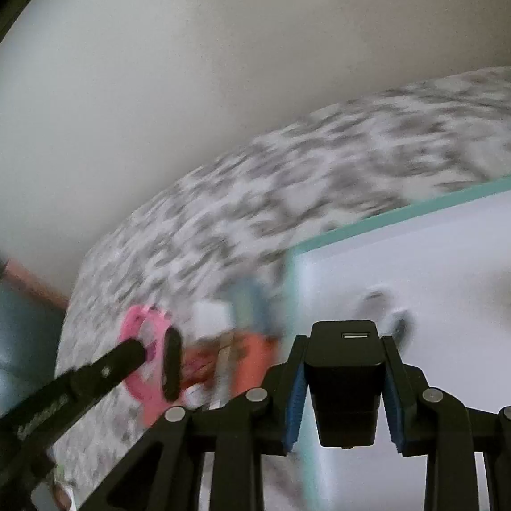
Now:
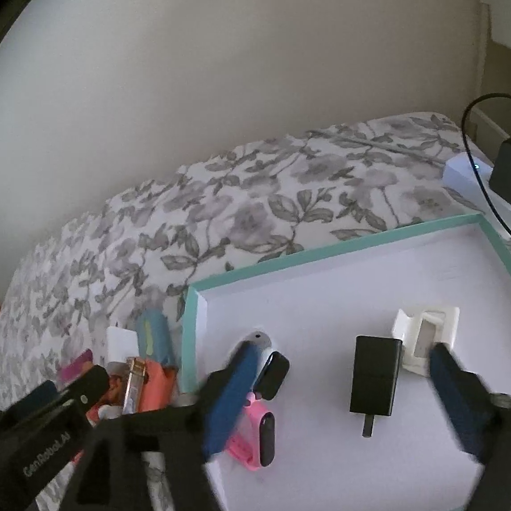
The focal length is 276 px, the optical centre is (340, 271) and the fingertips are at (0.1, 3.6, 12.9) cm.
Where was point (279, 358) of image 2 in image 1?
[406, 316]
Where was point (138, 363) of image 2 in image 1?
[232, 337]
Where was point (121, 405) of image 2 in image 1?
[212, 384]
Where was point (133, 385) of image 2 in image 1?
[227, 361]
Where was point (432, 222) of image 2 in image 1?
out of view
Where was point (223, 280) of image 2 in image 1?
[329, 238]
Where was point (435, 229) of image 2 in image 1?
out of view
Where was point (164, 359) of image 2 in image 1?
[264, 329]
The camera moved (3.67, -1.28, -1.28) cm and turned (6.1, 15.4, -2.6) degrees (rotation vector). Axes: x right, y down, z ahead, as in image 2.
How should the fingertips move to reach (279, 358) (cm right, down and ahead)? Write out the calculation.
In image 1: (406, 316)
Lens distortion: too large to triangulate
Depth: about 18.8 cm
Right of the camera: about -4.4 cm
Down from the camera: about 6.2 cm
Offset = (right, down, depth) - fingertips = (-4.4, 6.2, 18.8) - (0.1, 3.6, 12.9) = (-4.5, 2.6, 5.9) cm
If I closed now, would that point be between the fingertips? no
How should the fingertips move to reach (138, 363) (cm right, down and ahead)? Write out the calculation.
In image 1: (232, 337)
Lens distortion: too large to triangulate
Depth: about 19.0 cm
Right of the camera: about -18.4 cm
Down from the camera: about 8.4 cm
Offset = (right, down, depth) - fingertips = (-18.4, 8.4, 19.0) - (0.1, 3.6, 12.9) = (-18.5, 4.8, 6.1) cm
If I closed now, would that point be between the fingertips? no
